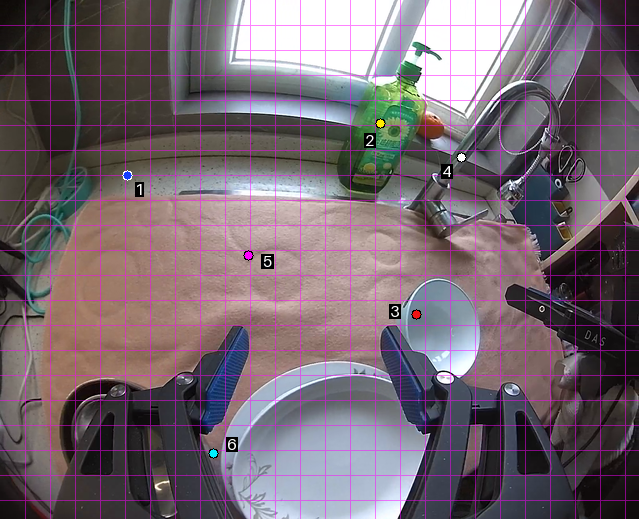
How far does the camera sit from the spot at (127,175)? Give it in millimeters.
332 millimetres
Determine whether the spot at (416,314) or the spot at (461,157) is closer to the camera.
the spot at (416,314)
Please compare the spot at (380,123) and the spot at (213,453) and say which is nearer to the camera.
the spot at (213,453)
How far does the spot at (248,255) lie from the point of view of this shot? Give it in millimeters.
274 millimetres
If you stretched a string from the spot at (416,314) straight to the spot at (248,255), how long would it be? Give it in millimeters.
200 millimetres
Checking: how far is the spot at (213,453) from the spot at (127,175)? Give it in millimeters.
454 millimetres
